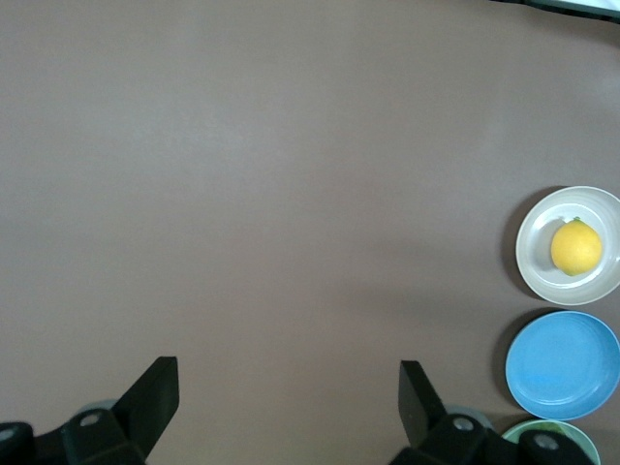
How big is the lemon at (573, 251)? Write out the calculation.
Real span ≈ 7.8 cm
Edges: (560, 269), (591, 228)
Span in the image = √((591 − 560)² + (269 − 228)²) = 51 px
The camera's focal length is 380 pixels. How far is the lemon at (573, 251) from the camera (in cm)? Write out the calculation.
Distance = focal length × real span / span in the image = 380 × 7.8 / 51 = 58.1 cm
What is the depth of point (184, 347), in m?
0.646
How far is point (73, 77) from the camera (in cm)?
59.6
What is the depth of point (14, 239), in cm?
62.4
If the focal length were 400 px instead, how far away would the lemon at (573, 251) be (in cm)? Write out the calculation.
Distance = focal length × real span / span in the image = 400 × 7.8 / 51 = 61.2 cm
